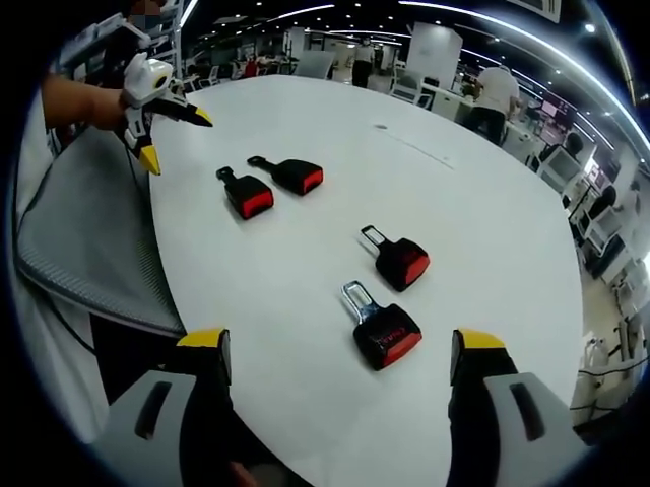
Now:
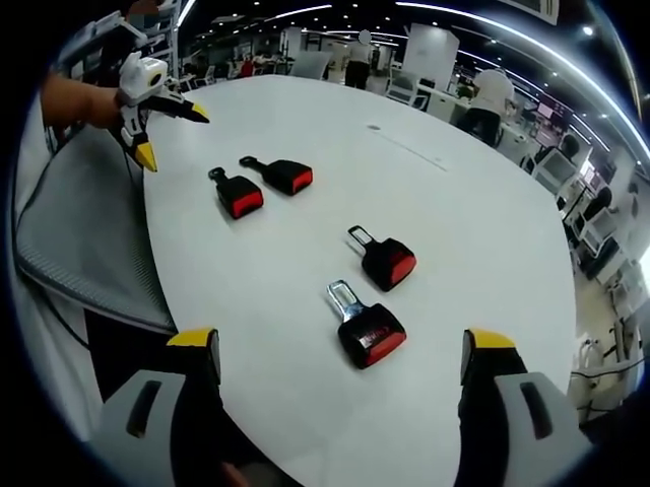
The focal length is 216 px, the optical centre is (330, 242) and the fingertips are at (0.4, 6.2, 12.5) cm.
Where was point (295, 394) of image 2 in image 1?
[308, 395]
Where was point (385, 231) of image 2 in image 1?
[397, 232]
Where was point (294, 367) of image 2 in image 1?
[307, 369]
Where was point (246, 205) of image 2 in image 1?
[256, 205]
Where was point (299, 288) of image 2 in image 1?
[312, 289]
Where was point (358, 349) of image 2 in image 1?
[374, 351]
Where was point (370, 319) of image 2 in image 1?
[386, 320]
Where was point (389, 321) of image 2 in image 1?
[405, 321]
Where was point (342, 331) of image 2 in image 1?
[358, 332]
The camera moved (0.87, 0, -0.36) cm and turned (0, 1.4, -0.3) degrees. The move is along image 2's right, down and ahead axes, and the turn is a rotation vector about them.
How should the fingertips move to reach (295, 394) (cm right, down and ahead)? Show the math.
Match in image 1: (308, 395)
Lens distortion: too large to triangulate
Estimated depth ~ 15.4 cm
Right of the camera ~ -3.1 cm
Down from the camera ~ 13.4 cm
Offset = (right, down, depth) - fingertips = (-3.1, 13.4, 15.4) - (0.4, 6.2, 12.5) = (-3.5, 7.2, 2.9) cm
Would closing now pinch that exact spot? no
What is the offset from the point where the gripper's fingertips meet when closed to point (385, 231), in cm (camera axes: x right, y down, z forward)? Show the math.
Match in image 1: (397, 232)
Lens distortion: small
Without the rotation = (397, 232) rotated by (0, -1.4, 0.3) degrees = (391, 232)
Shift in x = 391 - 385 = 6 px, too small to triangulate
Estimated depth ~ 30.4 cm
Right of the camera ~ 7.9 cm
Down from the camera ~ -1.6 cm
Offset = (right, down, depth) - fingertips = (7.9, -1.6, 30.4) - (0.4, 6.2, 12.5) = (7.5, -7.8, 17.9) cm
Would closing now pinch that exact spot? no
